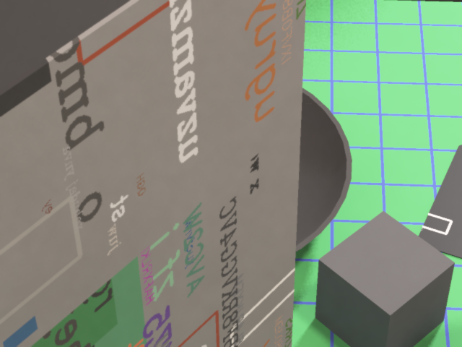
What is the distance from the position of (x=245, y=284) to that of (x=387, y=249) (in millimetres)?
190

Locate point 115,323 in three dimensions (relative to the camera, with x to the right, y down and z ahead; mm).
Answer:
(-34, 45, 352)

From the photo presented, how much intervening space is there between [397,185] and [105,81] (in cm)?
41.4

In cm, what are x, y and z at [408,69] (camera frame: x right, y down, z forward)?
(11.4, -6.6, 75.4)

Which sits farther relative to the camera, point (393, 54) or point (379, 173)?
point (393, 54)

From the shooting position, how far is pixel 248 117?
0.356 m

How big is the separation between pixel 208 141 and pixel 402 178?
0.359 meters

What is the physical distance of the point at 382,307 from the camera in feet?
1.844

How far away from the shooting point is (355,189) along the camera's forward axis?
0.681 metres

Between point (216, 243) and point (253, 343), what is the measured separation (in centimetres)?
7.6

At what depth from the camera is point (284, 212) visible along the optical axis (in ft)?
1.339

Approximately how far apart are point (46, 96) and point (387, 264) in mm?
334

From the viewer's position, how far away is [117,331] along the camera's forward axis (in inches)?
13.99

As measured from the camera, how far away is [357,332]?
23.28 inches

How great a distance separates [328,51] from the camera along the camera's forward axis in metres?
0.768

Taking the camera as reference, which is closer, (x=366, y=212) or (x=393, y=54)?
(x=366, y=212)

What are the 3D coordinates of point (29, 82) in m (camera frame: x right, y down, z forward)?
(-0.046, -0.021, 0.268)

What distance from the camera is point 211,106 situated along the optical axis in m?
0.336

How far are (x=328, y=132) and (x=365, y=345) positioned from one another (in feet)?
0.450

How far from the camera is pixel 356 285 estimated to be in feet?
1.876

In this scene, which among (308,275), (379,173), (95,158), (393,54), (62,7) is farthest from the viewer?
(393,54)

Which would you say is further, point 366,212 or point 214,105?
point 366,212

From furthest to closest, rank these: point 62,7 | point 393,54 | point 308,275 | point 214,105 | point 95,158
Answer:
point 393,54 > point 308,275 > point 214,105 > point 95,158 > point 62,7
